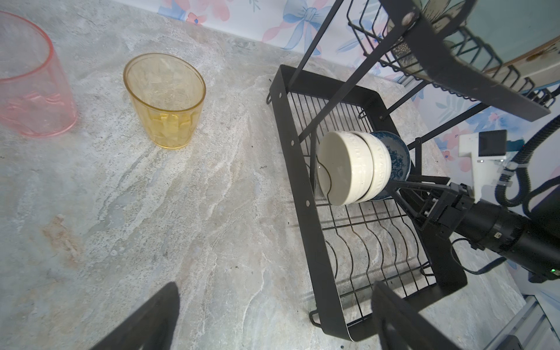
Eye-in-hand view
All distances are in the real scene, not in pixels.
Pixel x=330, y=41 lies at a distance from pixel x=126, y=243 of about 648 millimetres.
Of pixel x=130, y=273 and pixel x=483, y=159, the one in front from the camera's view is pixel x=130, y=273.
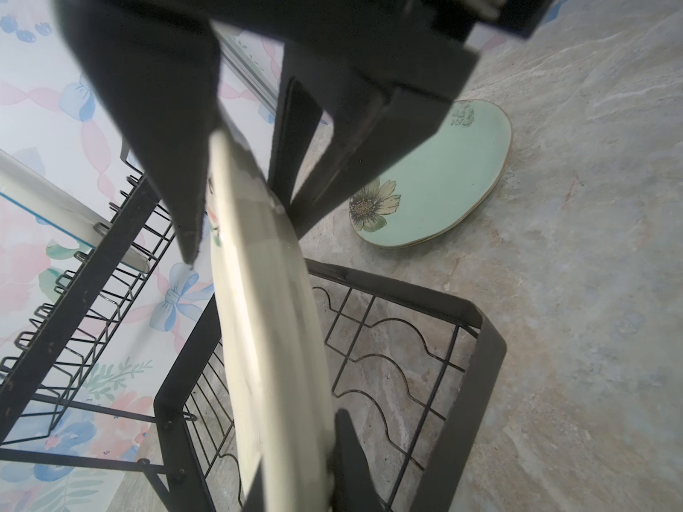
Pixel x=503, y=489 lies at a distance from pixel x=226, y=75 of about 801 millimetres.
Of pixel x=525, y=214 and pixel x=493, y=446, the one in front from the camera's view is pixel x=493, y=446.
